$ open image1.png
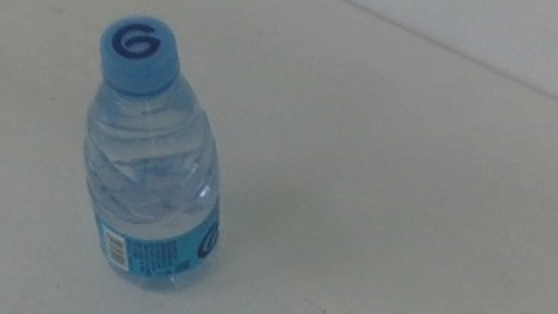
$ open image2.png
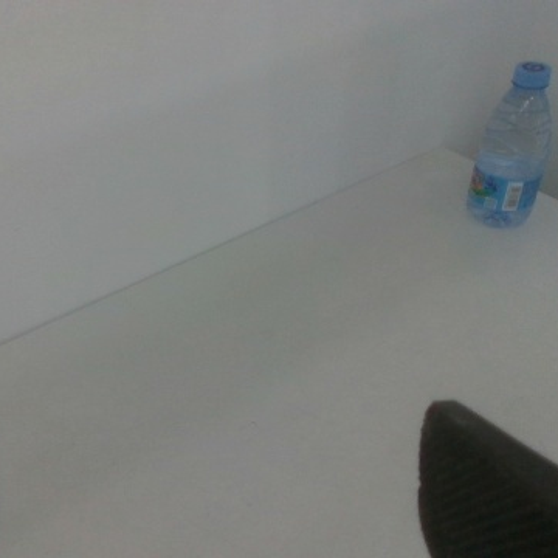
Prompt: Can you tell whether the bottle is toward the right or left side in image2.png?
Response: Right.

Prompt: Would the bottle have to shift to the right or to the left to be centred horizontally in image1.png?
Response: Right.

